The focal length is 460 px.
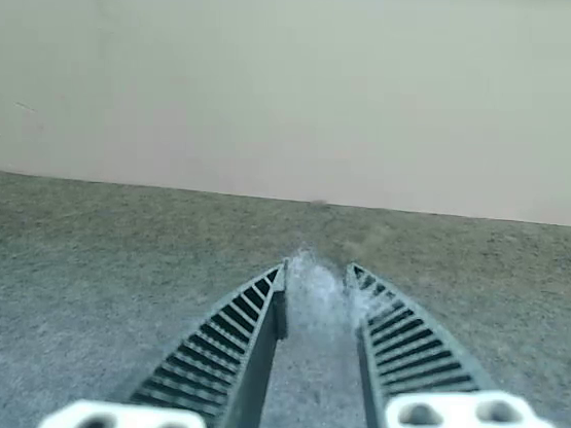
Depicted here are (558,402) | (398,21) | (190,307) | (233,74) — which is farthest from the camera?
(233,74)

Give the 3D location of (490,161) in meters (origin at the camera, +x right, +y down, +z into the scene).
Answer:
(0.223, -0.058, 0.500)

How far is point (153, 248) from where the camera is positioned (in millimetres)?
478

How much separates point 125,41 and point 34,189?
0.775 feet

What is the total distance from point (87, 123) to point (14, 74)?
0.093m

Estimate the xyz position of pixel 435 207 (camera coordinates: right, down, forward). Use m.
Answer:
(0.175, -0.008, 0.536)

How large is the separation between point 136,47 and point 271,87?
0.149 m

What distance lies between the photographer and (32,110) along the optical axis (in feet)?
1.823

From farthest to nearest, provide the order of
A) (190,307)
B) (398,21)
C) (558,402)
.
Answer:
1. (398,21)
2. (190,307)
3. (558,402)

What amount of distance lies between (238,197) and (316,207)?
10.7 cm

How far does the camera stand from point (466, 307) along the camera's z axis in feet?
1.299

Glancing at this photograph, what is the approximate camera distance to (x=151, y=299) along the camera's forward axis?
1.312 ft

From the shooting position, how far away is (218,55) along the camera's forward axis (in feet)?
1.606

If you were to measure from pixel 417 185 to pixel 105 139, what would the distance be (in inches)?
14.57

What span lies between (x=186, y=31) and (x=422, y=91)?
251 millimetres

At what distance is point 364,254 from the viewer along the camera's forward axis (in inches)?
18.68

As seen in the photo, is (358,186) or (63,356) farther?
(358,186)

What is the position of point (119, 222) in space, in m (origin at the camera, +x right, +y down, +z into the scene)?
(-0.185, 0.010, 0.528)

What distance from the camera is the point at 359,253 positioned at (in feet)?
1.555

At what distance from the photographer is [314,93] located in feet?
1.622

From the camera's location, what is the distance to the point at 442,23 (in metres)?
0.441

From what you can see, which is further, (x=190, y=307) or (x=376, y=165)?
(x=376, y=165)
